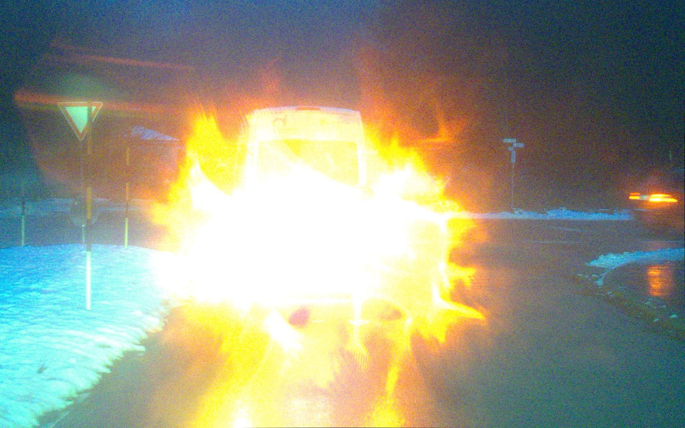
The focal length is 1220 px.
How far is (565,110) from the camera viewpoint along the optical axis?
190ft

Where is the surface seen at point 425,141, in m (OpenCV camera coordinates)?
(4.15, -3.29, 59.63)

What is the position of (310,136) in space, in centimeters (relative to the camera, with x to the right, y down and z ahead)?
(-46, -112, 1894)

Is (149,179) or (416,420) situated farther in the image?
(149,179)

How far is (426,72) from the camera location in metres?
58.6

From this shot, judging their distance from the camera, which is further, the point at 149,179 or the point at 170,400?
the point at 149,179

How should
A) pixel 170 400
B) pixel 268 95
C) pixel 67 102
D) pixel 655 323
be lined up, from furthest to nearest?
pixel 67 102, pixel 268 95, pixel 655 323, pixel 170 400

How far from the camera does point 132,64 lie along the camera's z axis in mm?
23372

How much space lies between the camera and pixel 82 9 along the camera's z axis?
23.1 m

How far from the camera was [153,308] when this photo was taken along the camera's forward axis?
1336 centimetres

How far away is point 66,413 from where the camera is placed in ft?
26.2

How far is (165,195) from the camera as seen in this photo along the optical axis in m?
23.6

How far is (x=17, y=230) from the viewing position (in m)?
23.1

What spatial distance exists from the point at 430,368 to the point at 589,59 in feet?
159

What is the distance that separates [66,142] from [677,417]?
1699 cm

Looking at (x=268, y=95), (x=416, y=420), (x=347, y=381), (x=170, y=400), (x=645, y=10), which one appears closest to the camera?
(x=416, y=420)

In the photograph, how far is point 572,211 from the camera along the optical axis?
46529 mm

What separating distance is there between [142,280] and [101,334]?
5237 millimetres

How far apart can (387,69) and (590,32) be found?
10471mm

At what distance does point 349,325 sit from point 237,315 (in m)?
1.02

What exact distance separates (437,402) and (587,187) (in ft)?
132

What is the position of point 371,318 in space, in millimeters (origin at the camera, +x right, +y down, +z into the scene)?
(282, 981, 11058)

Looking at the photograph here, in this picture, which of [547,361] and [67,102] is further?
[67,102]
